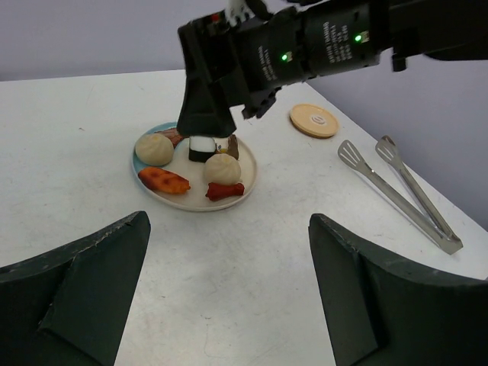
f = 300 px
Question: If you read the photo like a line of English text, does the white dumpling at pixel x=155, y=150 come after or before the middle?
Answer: Before

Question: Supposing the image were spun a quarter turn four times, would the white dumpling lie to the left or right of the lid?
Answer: Left

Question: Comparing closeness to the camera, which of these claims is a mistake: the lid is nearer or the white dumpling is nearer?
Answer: The lid is nearer

